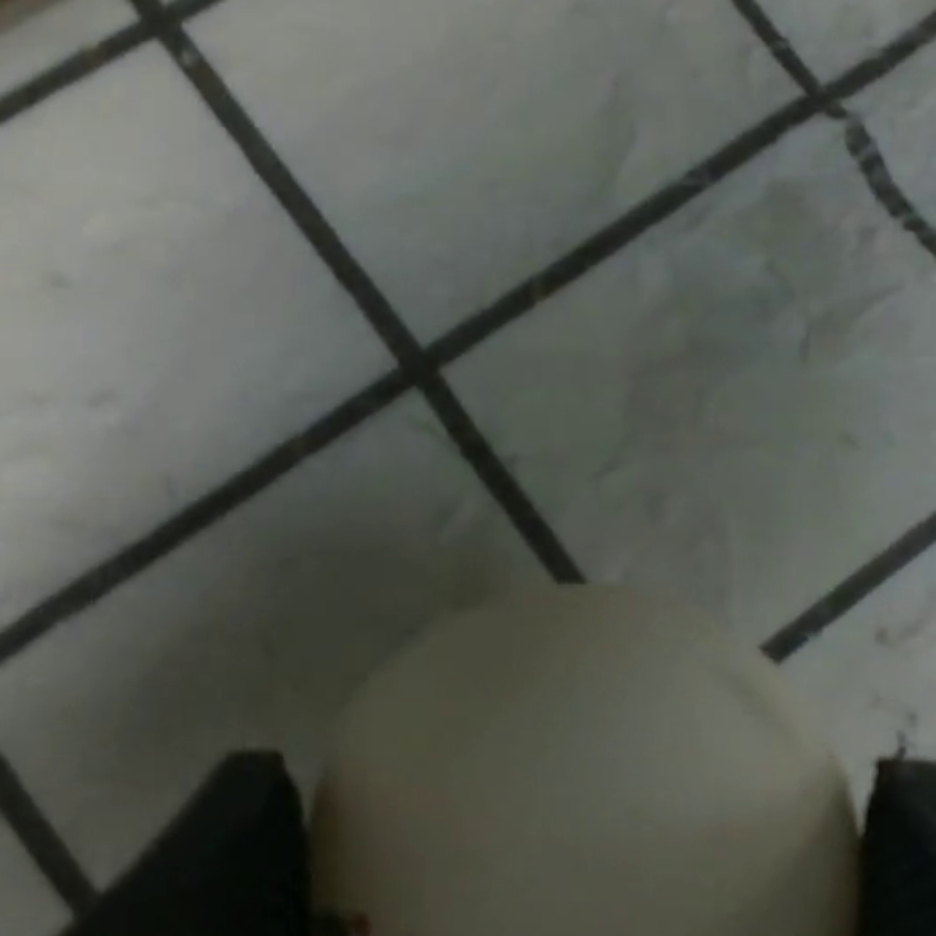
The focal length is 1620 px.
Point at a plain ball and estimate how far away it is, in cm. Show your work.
Pixel: (585, 831)
Edges: (312, 845), (858, 845)
Size in the image = 858 - 312 = 546 px
Real size ~ 3.8 cm
Depth = focal length * real size / size in the image = 1620 * 3.8 / 546 = 11.3 cm
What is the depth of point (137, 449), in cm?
14.6
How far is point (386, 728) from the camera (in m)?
0.113
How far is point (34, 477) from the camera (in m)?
0.143
